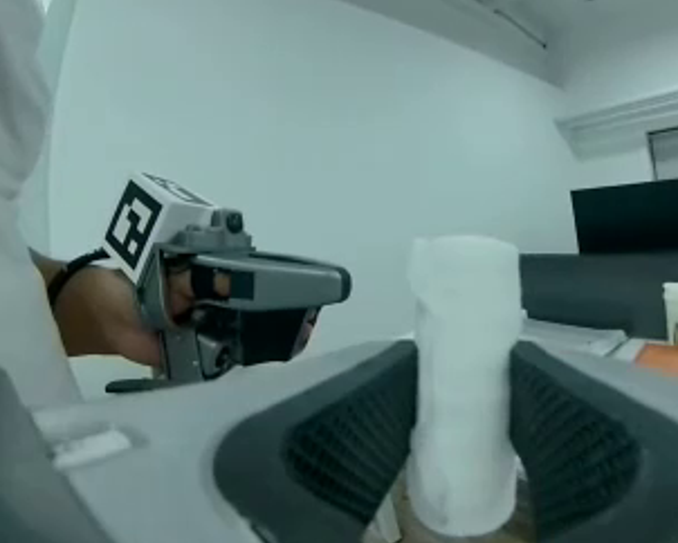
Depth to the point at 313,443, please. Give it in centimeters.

The camera is 7.3 cm from the point at 313,443.

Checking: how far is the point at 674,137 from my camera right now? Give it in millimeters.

It's about 2276 mm away.

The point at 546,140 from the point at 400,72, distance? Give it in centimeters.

Roughly 188.8 cm in a straight line.

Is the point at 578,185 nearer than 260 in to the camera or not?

yes

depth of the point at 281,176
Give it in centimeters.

That's 169.9 cm.

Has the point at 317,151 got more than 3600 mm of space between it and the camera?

no

